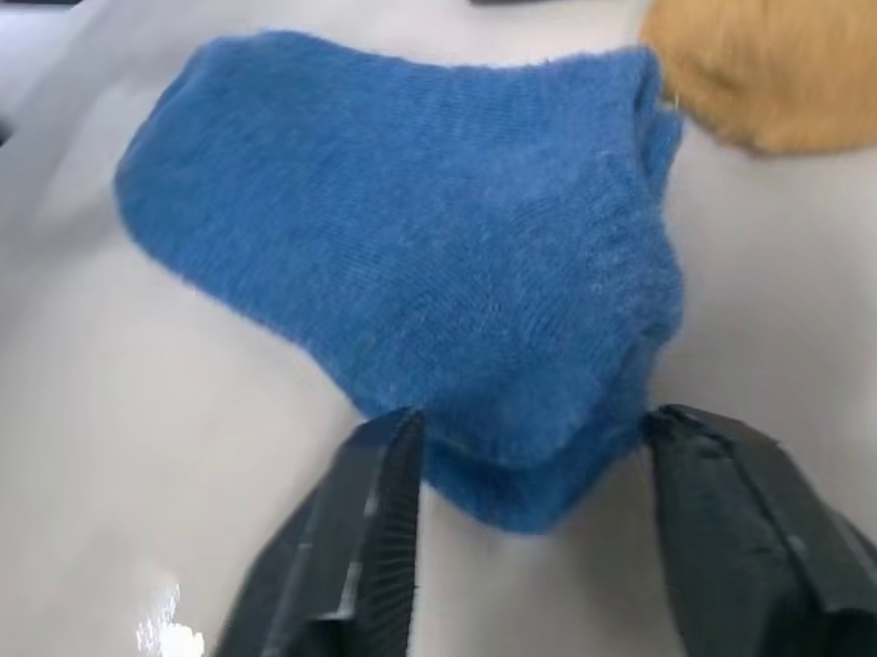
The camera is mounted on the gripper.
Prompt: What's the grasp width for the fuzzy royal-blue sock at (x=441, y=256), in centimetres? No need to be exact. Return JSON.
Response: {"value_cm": 9}

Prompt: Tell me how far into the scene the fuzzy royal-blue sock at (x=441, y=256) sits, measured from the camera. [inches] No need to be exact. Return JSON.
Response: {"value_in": 5}

